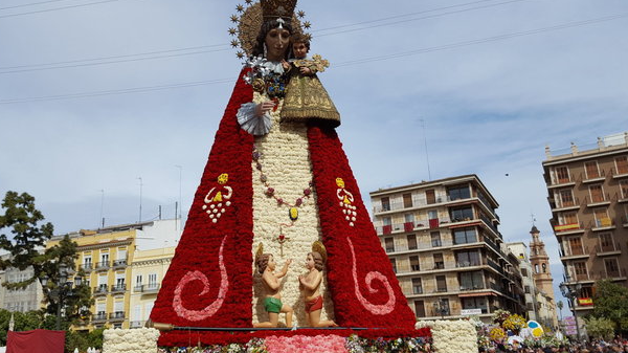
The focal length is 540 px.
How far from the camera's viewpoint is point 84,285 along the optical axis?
29776 millimetres

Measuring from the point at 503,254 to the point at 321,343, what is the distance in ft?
179

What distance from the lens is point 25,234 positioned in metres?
28.9

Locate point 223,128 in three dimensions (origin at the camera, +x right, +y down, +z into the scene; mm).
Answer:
(-3033, -1613, 18070)

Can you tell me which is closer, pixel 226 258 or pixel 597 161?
pixel 226 258

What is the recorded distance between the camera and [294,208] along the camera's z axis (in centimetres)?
1724

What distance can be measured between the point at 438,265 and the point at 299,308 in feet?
120

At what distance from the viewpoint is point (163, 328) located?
46.9ft

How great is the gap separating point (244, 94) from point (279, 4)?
3.40 metres

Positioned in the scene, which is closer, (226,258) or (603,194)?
(226,258)

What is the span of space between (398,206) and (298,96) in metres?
37.8

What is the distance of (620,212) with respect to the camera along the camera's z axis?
48750 millimetres

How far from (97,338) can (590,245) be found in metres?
42.1

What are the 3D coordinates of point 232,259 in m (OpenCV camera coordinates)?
(-2.37, 2.42, 15.79)

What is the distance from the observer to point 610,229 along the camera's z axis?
48.7 metres

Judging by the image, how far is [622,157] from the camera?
49785mm

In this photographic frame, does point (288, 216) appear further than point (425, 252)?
No

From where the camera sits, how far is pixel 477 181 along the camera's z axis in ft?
176

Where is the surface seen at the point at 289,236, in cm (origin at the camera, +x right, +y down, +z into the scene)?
(-77, 187, 1698)

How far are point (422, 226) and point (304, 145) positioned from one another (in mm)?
36312

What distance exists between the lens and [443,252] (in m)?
50.9
